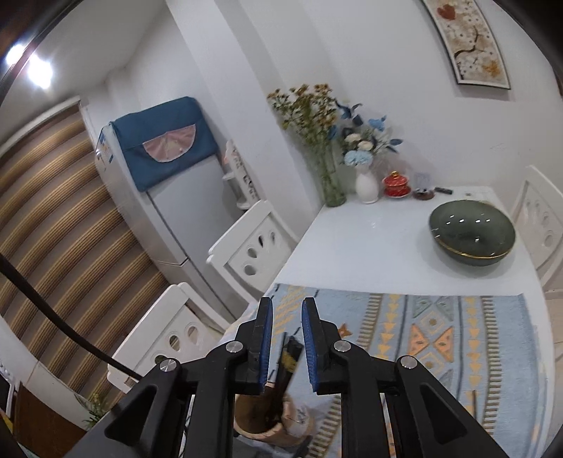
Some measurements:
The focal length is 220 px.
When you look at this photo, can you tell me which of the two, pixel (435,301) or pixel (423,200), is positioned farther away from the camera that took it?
pixel (423,200)
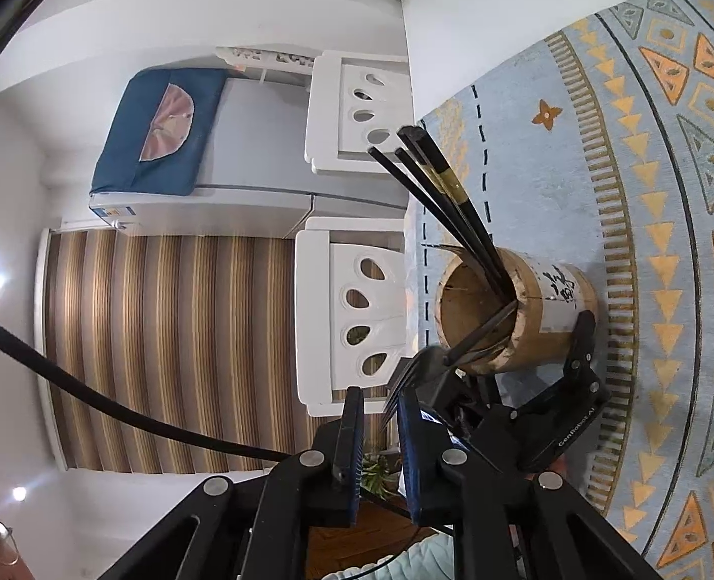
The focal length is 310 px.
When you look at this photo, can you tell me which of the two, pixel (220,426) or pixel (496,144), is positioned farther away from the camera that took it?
pixel (220,426)
